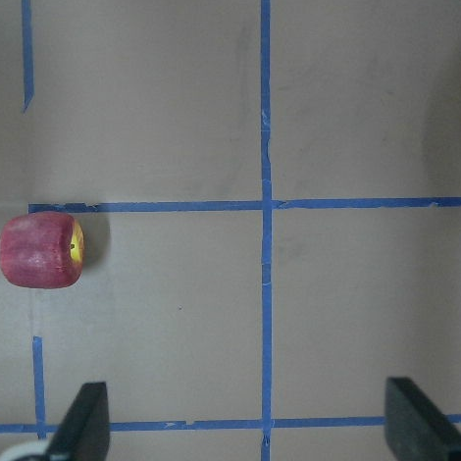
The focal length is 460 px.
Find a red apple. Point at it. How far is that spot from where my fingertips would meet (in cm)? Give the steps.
Where the fingertips would meet: at (243, 389), depth ≈ 16.0 cm
Red apple: at (41, 244), depth ≈ 41.1 cm
Ahead = object depth - fingertip depth = 41.1 - 16.0 = 25.1 cm
Right of the fingertips ≈ -16.3 cm
Down from the fingertips ≈ -4.0 cm
Total distance = √(ahead² + right² + down²) = √(25.1² + (-16.3)² + (-4.0)²) = 30.2 cm
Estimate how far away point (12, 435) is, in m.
0.494
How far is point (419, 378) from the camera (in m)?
0.495
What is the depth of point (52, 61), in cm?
46.3
